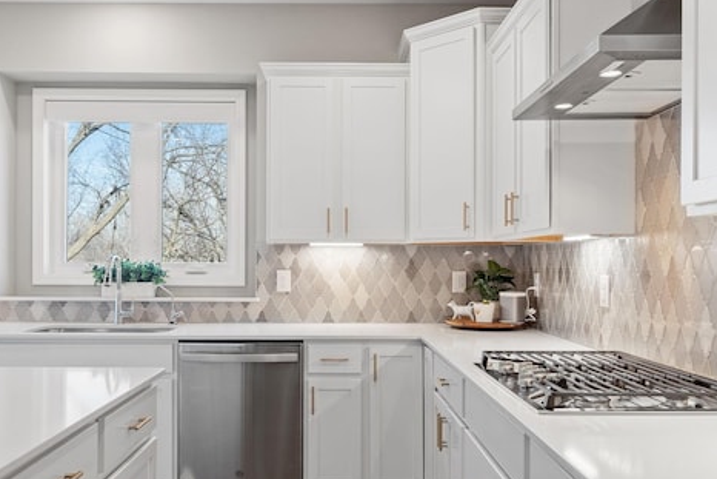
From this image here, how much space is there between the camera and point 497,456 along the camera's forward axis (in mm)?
1924

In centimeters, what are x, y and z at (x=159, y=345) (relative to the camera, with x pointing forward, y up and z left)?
(343, -53, 99)

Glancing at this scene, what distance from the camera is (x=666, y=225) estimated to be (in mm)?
2337

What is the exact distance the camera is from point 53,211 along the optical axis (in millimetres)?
4232

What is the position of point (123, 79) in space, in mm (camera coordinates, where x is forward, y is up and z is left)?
(4100, 939, 1379)

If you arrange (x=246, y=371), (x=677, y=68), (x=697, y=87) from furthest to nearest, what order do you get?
(x=246, y=371)
(x=677, y=68)
(x=697, y=87)

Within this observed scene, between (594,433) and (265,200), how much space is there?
2.64 metres

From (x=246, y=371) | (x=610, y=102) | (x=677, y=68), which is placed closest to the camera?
(x=677, y=68)

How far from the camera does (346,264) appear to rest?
404cm

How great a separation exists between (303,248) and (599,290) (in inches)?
68.7

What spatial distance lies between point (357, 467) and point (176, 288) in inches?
61.4

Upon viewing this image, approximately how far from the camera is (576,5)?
249 cm

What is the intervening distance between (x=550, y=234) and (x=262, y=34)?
7.33 ft

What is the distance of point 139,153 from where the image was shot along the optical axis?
4.26m

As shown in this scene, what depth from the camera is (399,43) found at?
13.2 feet

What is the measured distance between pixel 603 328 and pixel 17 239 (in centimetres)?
334

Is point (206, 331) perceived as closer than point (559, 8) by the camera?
No

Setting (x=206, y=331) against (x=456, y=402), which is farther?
(x=206, y=331)

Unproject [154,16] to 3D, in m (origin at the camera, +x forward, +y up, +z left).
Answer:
(4.00, 1.27, 1.17)

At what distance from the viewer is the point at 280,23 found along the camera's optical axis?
4042 millimetres

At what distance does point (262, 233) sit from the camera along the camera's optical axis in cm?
397

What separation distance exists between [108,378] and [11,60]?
2685 millimetres

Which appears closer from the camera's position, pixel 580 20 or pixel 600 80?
pixel 600 80
